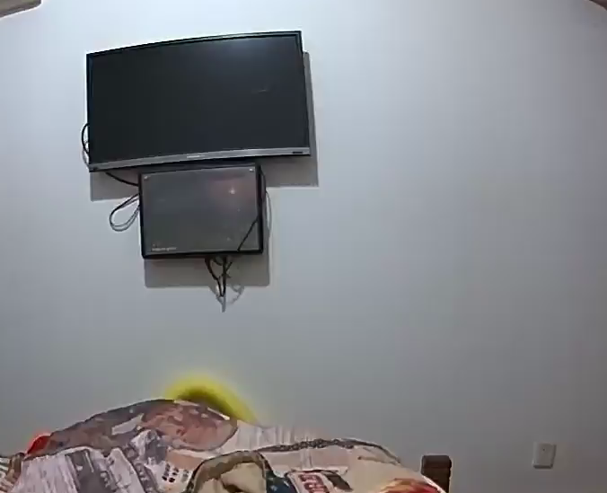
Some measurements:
Along the camera's viewing axis, pixel (68, 197) is 5.9 feet out.
The distance from the camera to pixel (412, 164) is 6.0 feet.
From the lens, pixel (184, 13) is about 6.0 feet away.
The direct distance between pixel (68, 197) and pixel (412, 164) works out to 3.8 feet.
As the crow flies, pixel (282, 291) to pixel (568, 150) is 3.8 feet.
Relative to the camera, pixel (29, 34) sits at a depth of 5.9 feet.
distance from pixel (184, 13) to pixel (588, 334) is roughly 5.9 feet
